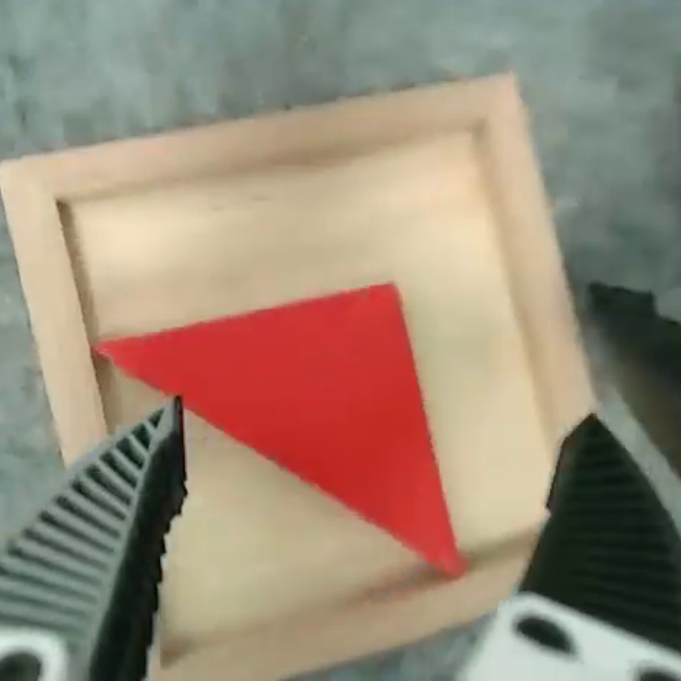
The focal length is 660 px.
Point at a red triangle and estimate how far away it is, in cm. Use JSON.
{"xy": [328, 389], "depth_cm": 14.4}
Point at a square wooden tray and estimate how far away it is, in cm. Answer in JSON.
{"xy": [253, 127], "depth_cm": 14.6}
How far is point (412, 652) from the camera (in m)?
0.15
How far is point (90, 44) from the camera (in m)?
0.15
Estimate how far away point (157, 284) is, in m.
0.15
